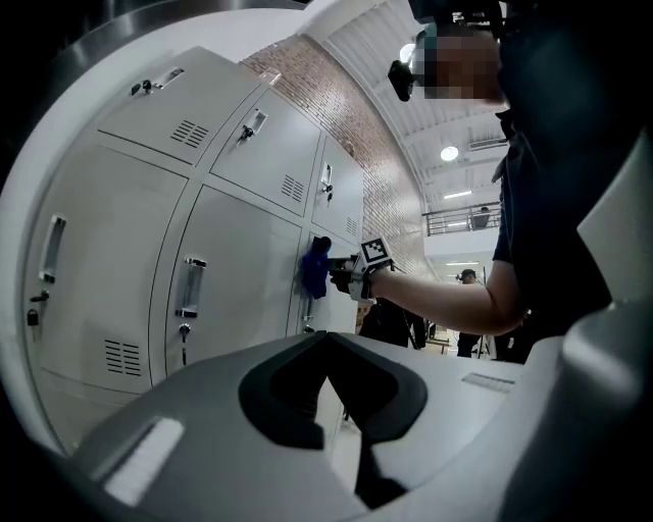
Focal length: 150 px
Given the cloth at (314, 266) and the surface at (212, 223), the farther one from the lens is the cloth at (314, 266).
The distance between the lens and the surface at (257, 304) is 31.5 cm.
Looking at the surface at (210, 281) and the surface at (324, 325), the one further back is the surface at (324, 325).
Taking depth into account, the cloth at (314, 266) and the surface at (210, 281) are 24.7 cm apart.
